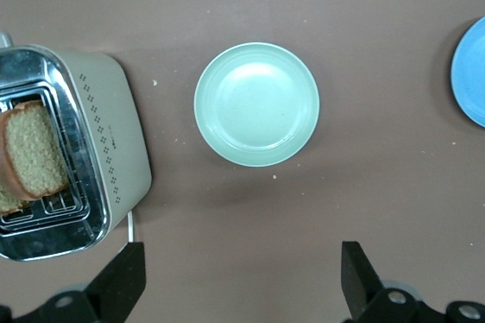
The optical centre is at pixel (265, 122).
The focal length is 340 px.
Relative to the camera, where is the toaster? Axes are x right, y down, z forward; units are cm.
Answer: [-19.9, 3.0, 44.5]
